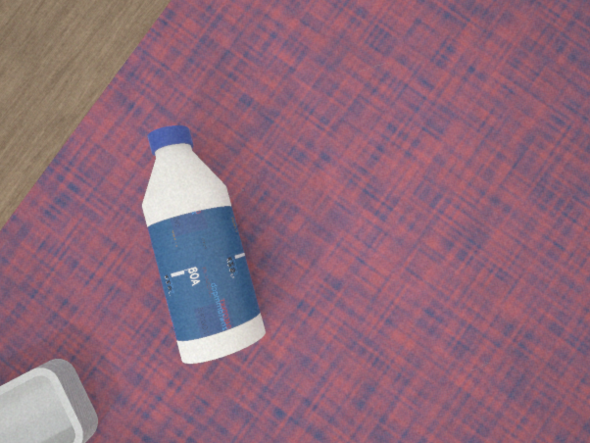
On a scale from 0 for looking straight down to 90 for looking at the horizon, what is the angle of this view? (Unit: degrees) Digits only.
2
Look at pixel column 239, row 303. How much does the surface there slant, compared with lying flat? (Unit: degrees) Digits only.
49
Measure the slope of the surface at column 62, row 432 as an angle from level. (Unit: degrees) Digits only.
0
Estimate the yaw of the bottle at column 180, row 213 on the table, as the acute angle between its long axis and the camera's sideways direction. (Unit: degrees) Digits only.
74
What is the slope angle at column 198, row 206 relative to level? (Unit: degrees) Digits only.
28
